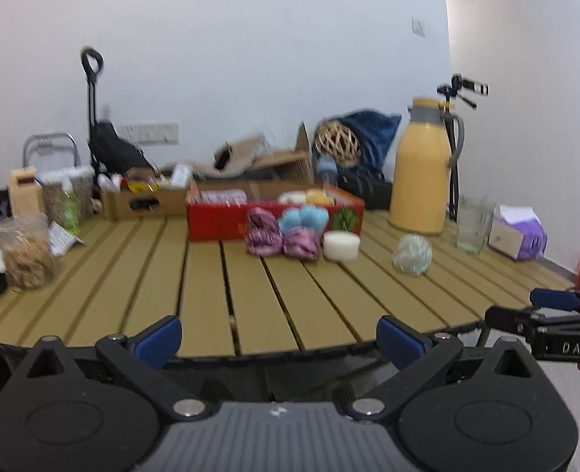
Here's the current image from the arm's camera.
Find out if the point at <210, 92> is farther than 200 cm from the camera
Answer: no
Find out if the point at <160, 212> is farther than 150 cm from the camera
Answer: no
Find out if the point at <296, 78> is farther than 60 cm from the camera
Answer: yes
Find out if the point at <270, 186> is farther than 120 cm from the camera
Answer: no
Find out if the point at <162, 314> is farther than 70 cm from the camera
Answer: no
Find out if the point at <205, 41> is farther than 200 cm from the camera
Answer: no
